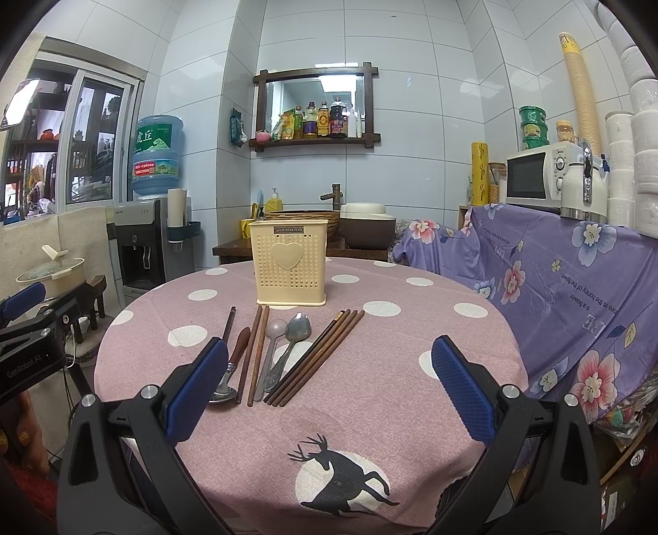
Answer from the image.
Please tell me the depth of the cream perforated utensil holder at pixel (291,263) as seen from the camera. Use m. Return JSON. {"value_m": 0.45}
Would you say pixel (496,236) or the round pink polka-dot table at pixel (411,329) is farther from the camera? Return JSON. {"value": "pixel (496,236)"}
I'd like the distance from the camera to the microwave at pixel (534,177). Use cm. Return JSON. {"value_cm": 72}
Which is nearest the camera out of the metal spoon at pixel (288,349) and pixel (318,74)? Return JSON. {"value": "metal spoon at pixel (288,349)"}
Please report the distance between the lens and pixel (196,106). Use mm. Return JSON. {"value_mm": 991}
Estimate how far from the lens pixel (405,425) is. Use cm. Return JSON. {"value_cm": 19}
